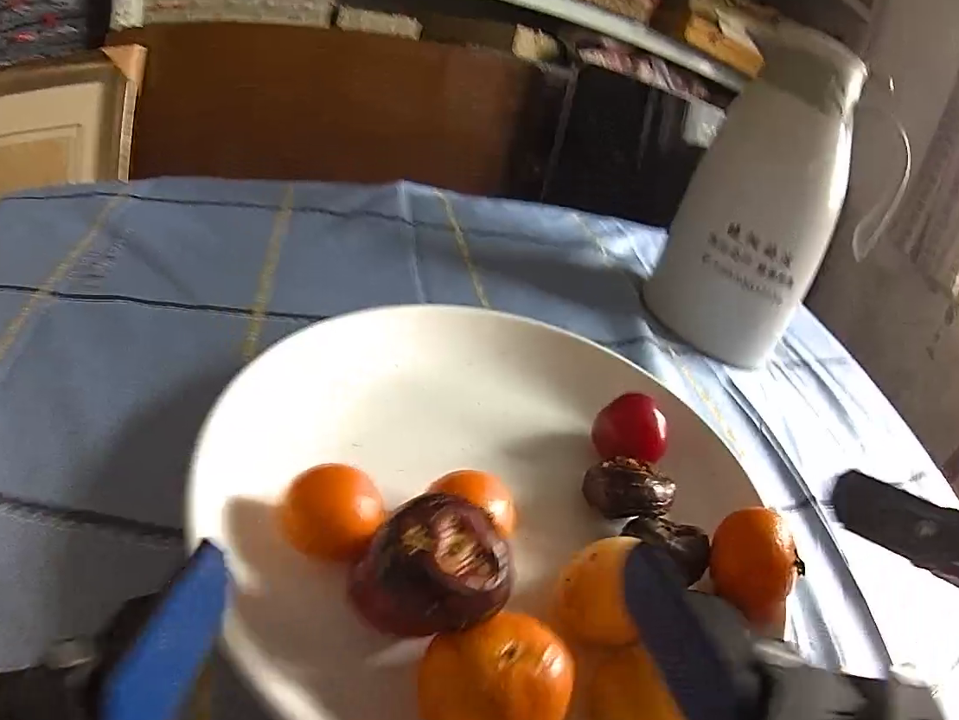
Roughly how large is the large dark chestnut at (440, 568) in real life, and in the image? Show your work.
Real size ≈ 4.4 cm
Endpoints: (396, 636), (480, 507)
Size in the image = √((480 − 396)² + (636 − 507)²) = 154 px
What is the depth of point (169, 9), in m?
0.745
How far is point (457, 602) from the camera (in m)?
0.134
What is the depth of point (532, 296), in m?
0.405
